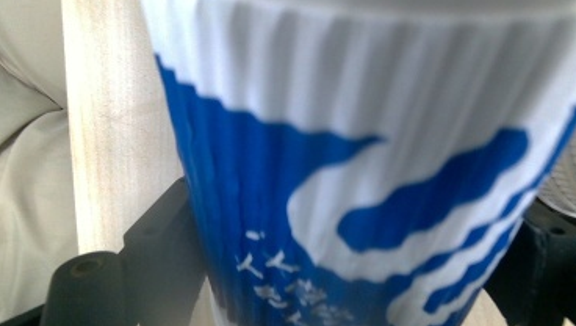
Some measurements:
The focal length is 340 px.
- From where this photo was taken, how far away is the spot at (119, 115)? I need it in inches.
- The spot at (119, 115) sits about 7.3 inches away.
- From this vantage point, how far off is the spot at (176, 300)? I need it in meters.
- Somewhere near 0.074 meters.
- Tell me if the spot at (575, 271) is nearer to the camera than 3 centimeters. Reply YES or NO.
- NO
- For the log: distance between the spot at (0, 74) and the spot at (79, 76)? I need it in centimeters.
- Around 14.1 centimeters.
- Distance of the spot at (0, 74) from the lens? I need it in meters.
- Roughly 0.271 meters.
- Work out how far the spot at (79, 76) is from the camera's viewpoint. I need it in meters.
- 0.185 meters.
